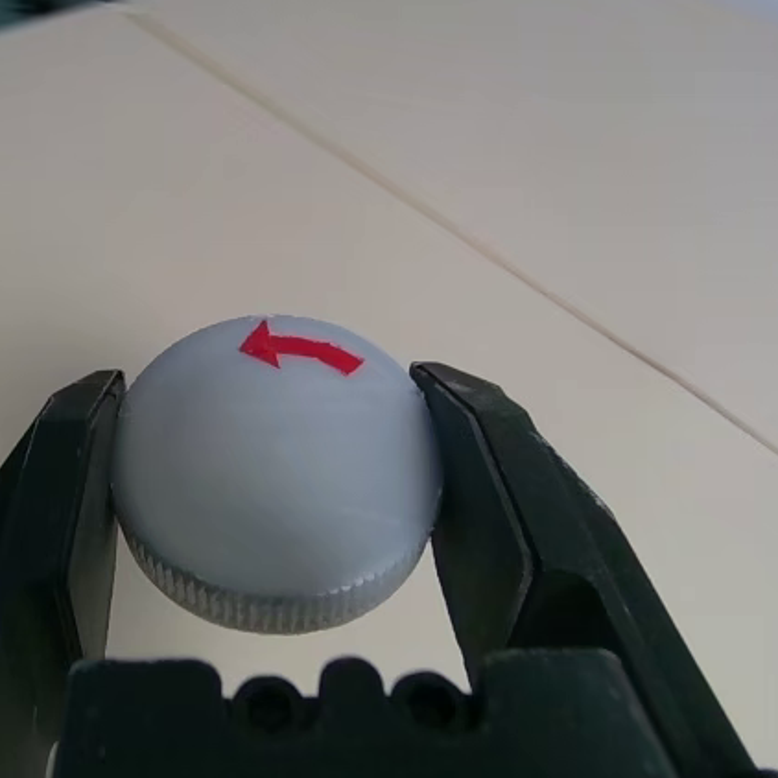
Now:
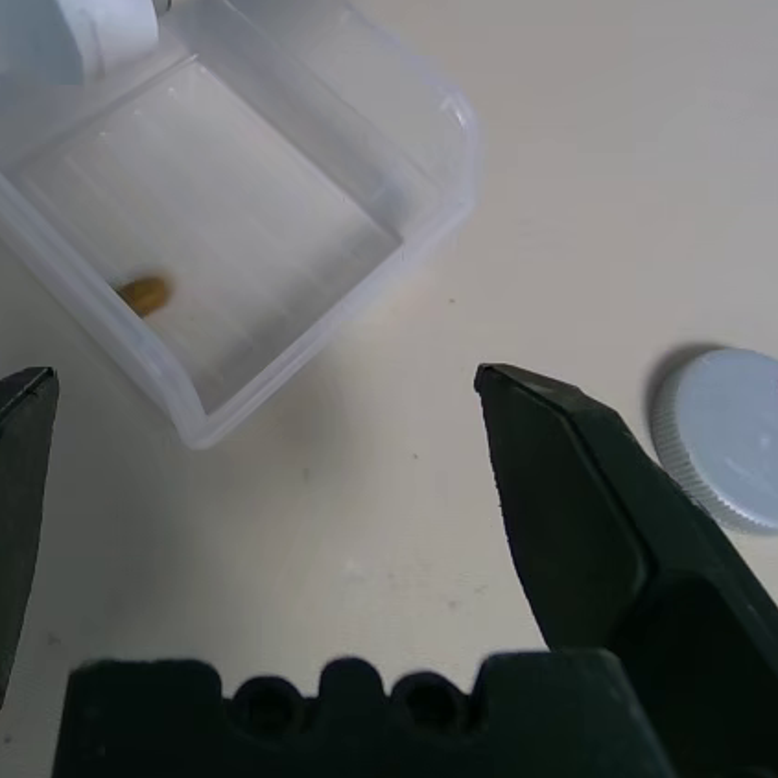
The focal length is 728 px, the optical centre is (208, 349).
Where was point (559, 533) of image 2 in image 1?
on the gripper
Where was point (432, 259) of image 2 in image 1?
out of view
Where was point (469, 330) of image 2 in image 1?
out of view
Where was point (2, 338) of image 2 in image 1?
out of view
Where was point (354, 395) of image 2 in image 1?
out of view
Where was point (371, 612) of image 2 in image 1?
out of view
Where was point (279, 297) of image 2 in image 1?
out of view
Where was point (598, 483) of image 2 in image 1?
on the gripper
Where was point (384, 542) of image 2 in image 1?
out of view
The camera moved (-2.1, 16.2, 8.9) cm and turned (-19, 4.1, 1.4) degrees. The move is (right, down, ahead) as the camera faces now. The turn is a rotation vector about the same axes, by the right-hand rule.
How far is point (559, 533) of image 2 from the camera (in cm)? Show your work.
Match in image 1: it moves with the camera, so can't triangulate
Depth ≈ 9.4 cm
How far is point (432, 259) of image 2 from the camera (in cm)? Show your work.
Match in image 1: out of view, so can't triangulate
Depth ≈ 20.2 cm
